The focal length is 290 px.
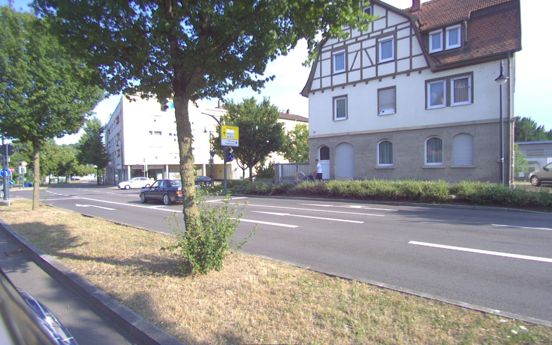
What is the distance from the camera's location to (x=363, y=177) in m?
17.7

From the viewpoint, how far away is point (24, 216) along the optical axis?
10.4 meters

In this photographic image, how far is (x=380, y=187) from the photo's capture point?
14.2 m

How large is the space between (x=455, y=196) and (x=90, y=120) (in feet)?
53.5

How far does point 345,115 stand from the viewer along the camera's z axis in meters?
18.9

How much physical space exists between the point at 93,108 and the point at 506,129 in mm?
18742

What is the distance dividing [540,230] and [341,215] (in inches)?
211

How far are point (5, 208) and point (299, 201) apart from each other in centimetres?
1455

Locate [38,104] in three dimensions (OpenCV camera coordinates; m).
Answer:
(-8.49, -2.38, 10.44)

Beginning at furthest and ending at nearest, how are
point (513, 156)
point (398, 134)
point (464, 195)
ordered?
point (398, 134), point (513, 156), point (464, 195)

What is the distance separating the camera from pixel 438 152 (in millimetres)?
15445

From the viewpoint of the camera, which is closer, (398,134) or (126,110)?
(398,134)

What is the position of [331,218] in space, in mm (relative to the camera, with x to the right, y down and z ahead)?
(2047, 1553, 9857)

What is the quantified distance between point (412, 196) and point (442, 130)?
185 inches

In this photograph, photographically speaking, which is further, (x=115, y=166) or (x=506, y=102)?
(x=115, y=166)

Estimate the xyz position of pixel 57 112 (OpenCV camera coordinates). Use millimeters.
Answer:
(-8446, -2266, 11308)

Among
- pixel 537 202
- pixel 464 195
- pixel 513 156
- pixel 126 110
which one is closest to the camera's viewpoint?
pixel 537 202

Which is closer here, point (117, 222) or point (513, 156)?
point (117, 222)

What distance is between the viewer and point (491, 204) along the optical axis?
36.5 ft

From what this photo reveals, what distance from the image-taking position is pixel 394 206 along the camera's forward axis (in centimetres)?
1296

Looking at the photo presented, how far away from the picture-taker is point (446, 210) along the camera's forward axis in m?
11.2

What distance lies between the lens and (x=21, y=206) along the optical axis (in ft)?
47.4

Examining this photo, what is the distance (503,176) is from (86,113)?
18.2 metres
